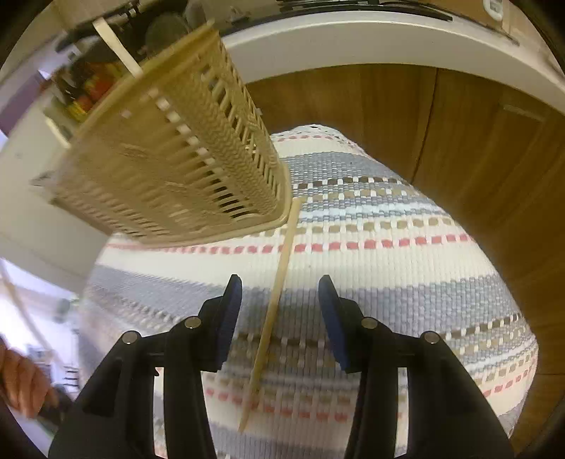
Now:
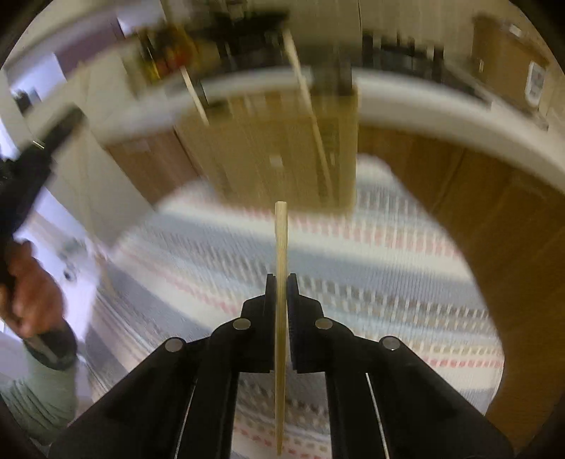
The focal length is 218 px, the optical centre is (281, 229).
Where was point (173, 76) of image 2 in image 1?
[94, 107]
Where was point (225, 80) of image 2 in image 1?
hidden
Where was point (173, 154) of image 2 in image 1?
hidden
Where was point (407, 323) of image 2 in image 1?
hidden
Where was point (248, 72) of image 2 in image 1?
hidden
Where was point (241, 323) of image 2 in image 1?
on the gripper
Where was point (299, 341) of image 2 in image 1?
on the gripper
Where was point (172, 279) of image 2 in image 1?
hidden
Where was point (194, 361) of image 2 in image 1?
on the gripper
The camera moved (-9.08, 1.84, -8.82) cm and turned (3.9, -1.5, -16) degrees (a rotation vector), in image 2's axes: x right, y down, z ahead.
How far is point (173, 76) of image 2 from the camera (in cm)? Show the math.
In image 1: (94, 107)
Lens distortion: too large to triangulate
Depth by eye ~ 61.6 cm
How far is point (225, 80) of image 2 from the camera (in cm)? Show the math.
In image 1: hidden, so can't triangulate
Depth by eye ~ 37.9 cm
